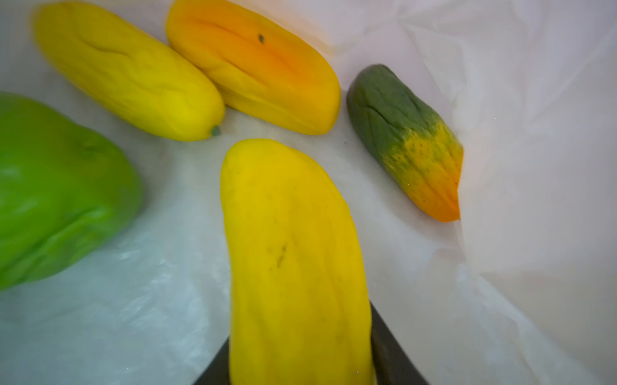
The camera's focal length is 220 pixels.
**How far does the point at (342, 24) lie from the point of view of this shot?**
It's roughly 21.7 cm from the lens.

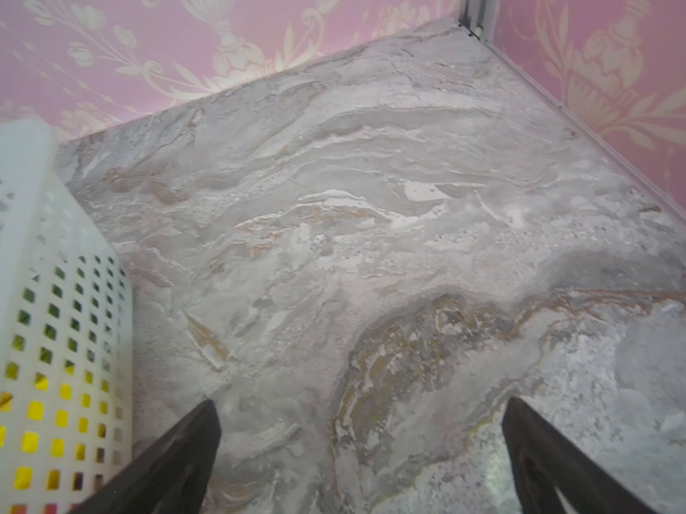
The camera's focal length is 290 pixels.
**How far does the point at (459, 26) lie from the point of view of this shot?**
It's roughly 34.2 cm from the lens.

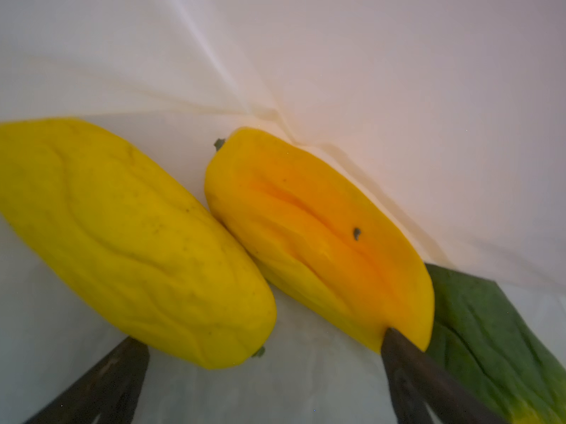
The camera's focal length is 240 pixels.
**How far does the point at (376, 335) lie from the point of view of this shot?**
It's roughly 10.0 cm from the lens.

